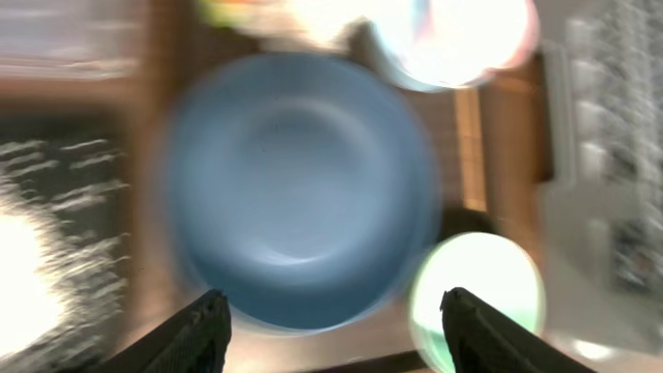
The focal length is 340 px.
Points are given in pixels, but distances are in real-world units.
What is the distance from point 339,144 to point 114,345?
0.23 meters

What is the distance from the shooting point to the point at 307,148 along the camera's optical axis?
0.29 m

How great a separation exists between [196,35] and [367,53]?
151 mm

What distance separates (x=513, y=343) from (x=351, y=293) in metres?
0.22

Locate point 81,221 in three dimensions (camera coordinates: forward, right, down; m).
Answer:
(0.240, -0.182, 0.024)

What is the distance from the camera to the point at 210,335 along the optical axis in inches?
3.23

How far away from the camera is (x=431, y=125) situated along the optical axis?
0.33 meters

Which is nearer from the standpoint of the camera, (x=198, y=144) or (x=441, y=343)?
(x=198, y=144)

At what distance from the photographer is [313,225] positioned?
28.8 centimetres

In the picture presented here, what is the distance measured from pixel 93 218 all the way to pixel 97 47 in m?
0.13

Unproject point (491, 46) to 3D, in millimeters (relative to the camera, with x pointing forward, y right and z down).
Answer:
(251, 118, -106)

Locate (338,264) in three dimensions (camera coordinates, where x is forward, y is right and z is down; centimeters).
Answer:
(28.4, 0.3, 6.5)

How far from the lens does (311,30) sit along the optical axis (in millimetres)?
288

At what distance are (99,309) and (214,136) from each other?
0.495 ft

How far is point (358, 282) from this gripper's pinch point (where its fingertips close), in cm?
18.6

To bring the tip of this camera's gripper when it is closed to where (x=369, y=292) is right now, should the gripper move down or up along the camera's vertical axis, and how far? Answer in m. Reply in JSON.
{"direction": "down", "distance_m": 0.051}

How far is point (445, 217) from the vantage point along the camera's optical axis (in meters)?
0.33

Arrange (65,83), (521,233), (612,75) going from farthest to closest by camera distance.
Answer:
(521,233)
(612,75)
(65,83)

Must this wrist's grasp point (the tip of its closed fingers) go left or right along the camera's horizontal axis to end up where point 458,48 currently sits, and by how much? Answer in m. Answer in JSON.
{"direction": "right", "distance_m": 0.091}

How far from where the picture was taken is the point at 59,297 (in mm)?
232

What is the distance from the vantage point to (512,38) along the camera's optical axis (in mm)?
255

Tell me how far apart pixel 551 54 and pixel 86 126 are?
428 millimetres

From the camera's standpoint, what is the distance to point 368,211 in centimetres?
30.3

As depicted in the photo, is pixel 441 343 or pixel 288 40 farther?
pixel 441 343

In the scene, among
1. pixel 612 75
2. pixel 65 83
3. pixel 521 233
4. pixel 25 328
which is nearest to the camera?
pixel 25 328

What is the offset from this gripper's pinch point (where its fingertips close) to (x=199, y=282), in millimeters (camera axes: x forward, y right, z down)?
(158, -101, 38)
